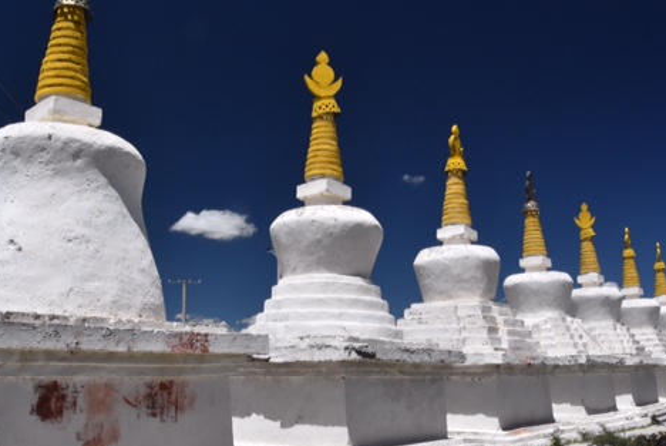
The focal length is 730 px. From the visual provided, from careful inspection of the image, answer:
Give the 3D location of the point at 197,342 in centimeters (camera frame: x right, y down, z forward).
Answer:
(-101, 89, 542)

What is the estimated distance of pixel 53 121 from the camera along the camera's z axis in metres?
5.80

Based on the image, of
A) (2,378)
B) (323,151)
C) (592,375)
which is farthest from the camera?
(592,375)

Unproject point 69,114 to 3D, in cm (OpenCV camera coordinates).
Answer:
(-213, -87, 588)

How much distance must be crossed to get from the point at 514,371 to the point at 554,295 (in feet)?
16.4

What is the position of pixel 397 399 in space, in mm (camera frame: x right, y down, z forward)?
(703, 1923, 8018)

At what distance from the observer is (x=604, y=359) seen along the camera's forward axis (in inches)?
576

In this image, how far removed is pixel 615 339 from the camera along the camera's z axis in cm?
1926

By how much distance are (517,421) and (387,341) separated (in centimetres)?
375

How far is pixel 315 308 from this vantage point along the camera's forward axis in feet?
28.0

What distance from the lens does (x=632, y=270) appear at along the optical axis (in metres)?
25.2

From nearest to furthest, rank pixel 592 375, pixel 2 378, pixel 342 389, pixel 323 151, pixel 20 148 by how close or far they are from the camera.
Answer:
pixel 2 378 < pixel 20 148 < pixel 342 389 < pixel 323 151 < pixel 592 375

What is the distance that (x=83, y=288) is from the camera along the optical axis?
208 inches

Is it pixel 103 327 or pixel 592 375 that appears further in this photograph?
pixel 592 375

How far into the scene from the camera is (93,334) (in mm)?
4759

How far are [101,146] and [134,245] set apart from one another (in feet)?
2.70

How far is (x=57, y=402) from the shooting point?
4.74 metres

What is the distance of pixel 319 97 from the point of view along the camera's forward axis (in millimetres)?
9895

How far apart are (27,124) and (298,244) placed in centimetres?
389

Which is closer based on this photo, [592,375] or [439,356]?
[439,356]

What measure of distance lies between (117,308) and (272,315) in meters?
3.44

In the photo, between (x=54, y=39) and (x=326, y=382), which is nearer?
(x=54, y=39)

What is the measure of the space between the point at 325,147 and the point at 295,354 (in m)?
3.10
